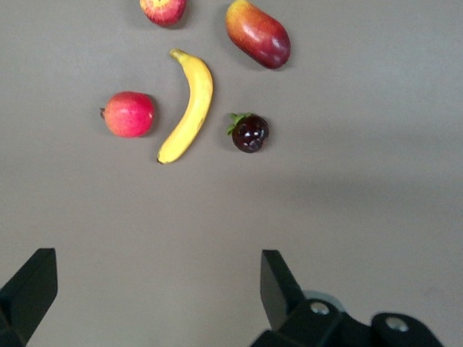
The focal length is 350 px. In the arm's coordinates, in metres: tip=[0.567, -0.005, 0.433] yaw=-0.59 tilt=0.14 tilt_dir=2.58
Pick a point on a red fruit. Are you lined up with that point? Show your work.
Red fruit: at (128, 112)
Where the gripper would land: (209, 148)
Error right in the image ~ -0.120 m
Error up in the image ~ 0.066 m
Image right, in the arm's axes = (cos(yaw), sin(yaw)) = (cos(-0.59), sin(-0.59)) = (0.831, -0.556)
Image up, in the arm's axes = (-sin(yaw), cos(yaw)) = (0.556, 0.831)
Move = error right * image right + error up * image up = -0.120 * (0.831, -0.556) + 0.066 * (0.556, 0.831) = (-0.063, 0.122) m
New position = tip + move = (0.567, -0.005) + (-0.063, 0.122) = (0.504, 0.117) m
Length of the move = sqrt((-0.063)**2 + 0.122**2) = 0.137 m
Lined up (within 0.02 m)? 0.137 >= 0.02, so no
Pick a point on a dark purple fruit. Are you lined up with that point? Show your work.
Dark purple fruit: at (247, 130)
Where the gripper would land: (209, 148)
Error right in the image ~ 0.062 m
Error up in the image ~ 0.035 m
Image right, in the arm's axes = (cos(yaw), sin(yaw)) = (cos(-0.59), sin(-0.59)) = (0.831, -0.556)
Image up, in the arm's axes = (-sin(yaw), cos(yaw)) = (0.556, 0.831)
Move = error right * image right + error up * image up = 0.062 * (0.831, -0.556) + 0.035 * (0.556, 0.831) = (0.071, -0.005) m
New position = tip + move = (0.567, -0.005) + (0.071, -0.005) = (0.638, -0.010) m
Length of the move = sqrt(0.071**2 + (-0.005)**2) = 0.071 m
Lined up (within 0.02 m)? 0.071 >= 0.02, so no
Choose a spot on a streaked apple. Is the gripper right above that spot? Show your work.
Streaked apple: at (162, 0)
Where the gripper would land: (209, 148)
Error right in the image ~ -0.062 m
Error up in the image ~ 0.231 m
Image right, in the arm's axes = (cos(yaw), sin(yaw)) = (cos(-0.59), sin(-0.59)) = (0.831, -0.556)
Image up, in the arm's axes = (-sin(yaw), cos(yaw)) = (0.556, 0.831)
Move = error right * image right + error up * image up = -0.062 * (0.831, -0.556) + 0.231 * (0.556, 0.831) = (0.077, 0.226) m
New position = tip + move = (0.567, -0.005) + (0.077, 0.226) = (0.644, 0.221) m
Length of the move = sqrt(0.077**2 + 0.226**2) = 0.239 m
Lined up (within 0.02 m)? 0.239 >= 0.02, so no
